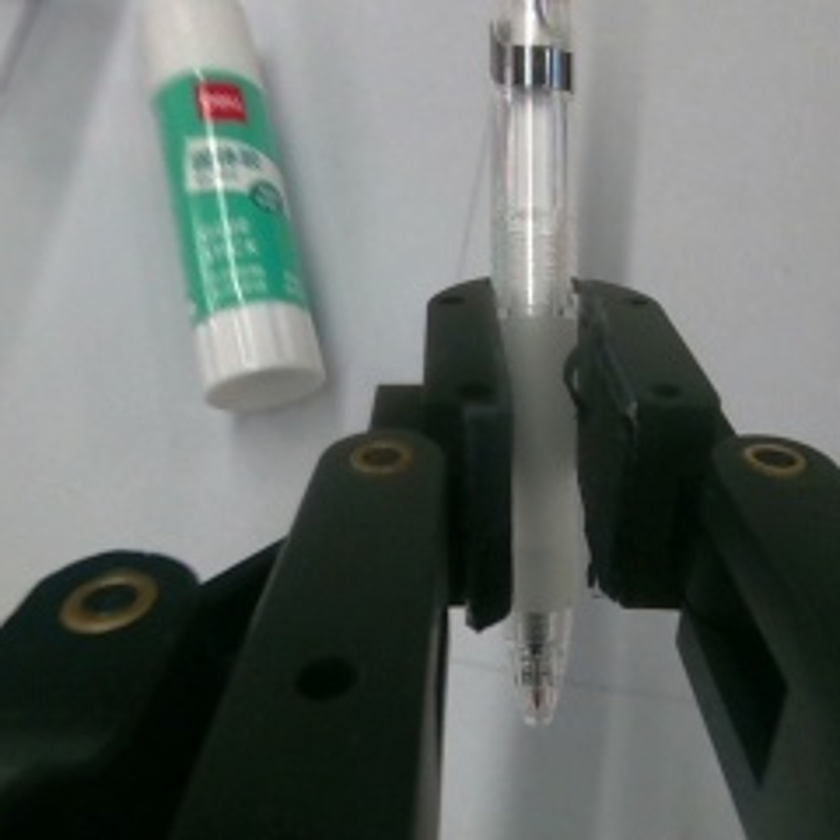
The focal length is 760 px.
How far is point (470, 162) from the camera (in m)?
0.186
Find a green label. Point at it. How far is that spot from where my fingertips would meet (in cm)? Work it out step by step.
Where the fingertips would meet: pixel (516, 387), depth ~ 10.8 cm
Green label: pixel (243, 267), depth ~ 15.3 cm
Ahead = object depth - fingertip depth = 15.3 - 10.8 = 4.5 cm
Right of the fingertips ~ -5.3 cm
Down from the fingertips ~ -2.6 cm
Total distance = sqrt(ahead**2 + right**2 + down**2) = sqrt(4.5**2 + (-5.3)**2 + (-2.6)**2) = 7.4 cm
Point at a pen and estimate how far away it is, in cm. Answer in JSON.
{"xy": [547, 502], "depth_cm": 10.2}
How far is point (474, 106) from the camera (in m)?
0.190
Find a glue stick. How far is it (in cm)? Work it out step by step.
Location: (229, 183)
Edge pixels: (175, 210), (285, 190)
Apparent size = sqrt((285 - 175)**2 + (210 - 190)**2) = 112 px
Real size ~ 2.3 cm
Depth = focal length * real size / apparent size = 760 * 2.3 / 112 = 15.6 cm
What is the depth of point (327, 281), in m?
0.178
